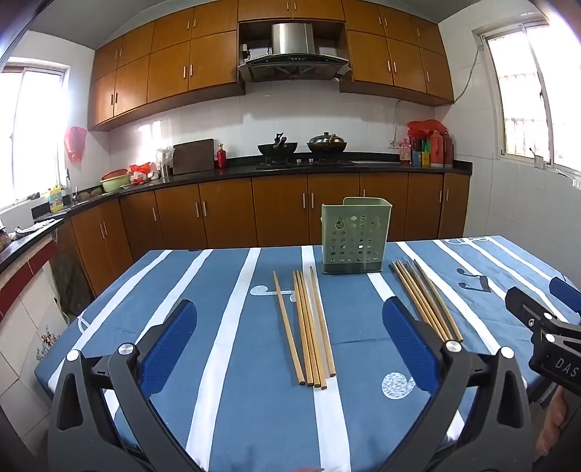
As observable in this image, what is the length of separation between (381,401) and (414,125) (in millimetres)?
2380

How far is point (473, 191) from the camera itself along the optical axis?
4.951 ft

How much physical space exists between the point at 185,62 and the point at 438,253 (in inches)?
81.05

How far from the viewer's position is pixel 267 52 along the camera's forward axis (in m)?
1.58

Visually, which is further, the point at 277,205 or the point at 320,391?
the point at 277,205

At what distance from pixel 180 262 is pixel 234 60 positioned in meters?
1.64

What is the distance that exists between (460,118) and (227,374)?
2.48 meters

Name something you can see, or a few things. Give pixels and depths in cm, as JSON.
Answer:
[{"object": "black countertop", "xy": [327, 168], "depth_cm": 147.3}, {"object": "steel range hood", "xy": [292, 51], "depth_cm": 135.6}]

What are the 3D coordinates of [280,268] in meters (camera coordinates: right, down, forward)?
(-0.021, 0.069, 0.477)

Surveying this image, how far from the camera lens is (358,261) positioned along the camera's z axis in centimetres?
43.3

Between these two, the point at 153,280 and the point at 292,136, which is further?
the point at 292,136

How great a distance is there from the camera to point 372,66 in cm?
137.0

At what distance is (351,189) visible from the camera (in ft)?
5.02

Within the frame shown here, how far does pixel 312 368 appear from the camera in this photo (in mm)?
230

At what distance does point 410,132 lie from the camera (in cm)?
183.7

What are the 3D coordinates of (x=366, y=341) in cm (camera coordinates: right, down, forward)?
(10.3, 14.3, 26.7)

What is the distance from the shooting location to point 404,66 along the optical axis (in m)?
1.36

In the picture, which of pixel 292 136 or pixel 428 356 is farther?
pixel 292 136
